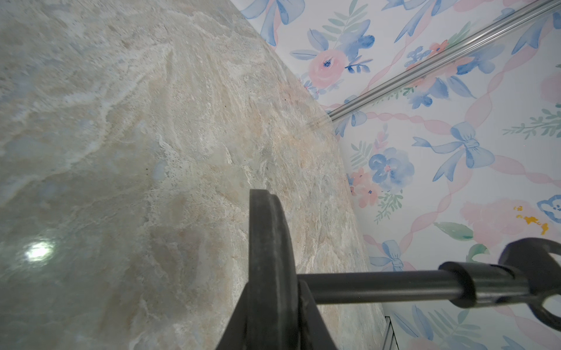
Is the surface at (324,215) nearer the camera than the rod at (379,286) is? No
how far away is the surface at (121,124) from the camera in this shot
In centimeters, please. Approximately 15.9 cm
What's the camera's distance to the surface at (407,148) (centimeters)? Approximately 70.0 cm
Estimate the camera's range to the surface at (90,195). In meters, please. Approximately 0.130 m
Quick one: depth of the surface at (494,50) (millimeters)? Approximately 618 mm
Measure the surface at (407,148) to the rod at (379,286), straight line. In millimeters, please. Approximately 730 mm
